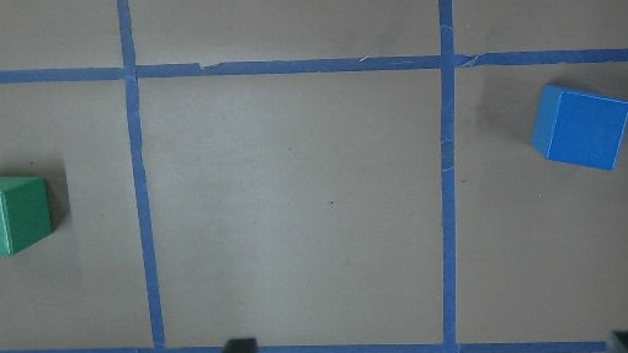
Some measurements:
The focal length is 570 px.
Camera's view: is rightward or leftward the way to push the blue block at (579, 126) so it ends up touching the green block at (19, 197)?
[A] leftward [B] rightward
[A] leftward

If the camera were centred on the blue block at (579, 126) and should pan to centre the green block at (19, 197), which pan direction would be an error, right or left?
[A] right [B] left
[A] right

